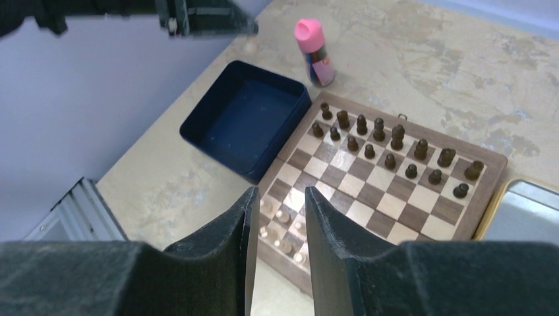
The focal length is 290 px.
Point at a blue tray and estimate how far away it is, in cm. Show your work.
Location: (247, 114)
Opposite edges: (216, 159), (274, 74)
Apparent size = √((274 - 216)² + (159 - 74)²) = 103 px
Physical size ≈ 19.1 cm
Distance = focal length · physical size / apparent size = 290 · 19.1 / 103 = 53.8 cm
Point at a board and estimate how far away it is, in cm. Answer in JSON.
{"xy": [406, 209], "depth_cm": 38.0}
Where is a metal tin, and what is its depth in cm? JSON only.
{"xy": [521, 217], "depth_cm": 35.7}
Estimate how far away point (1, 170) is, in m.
0.51
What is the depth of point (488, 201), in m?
0.35
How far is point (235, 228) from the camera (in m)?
0.09
